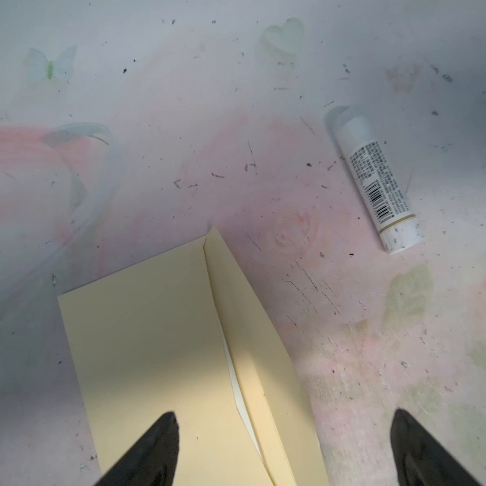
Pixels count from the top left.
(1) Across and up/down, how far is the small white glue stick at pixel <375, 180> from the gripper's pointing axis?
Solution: The gripper should go 2.5 in right and 2.1 in up.
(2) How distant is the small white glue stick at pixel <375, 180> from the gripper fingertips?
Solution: 5.8 in, roughly.
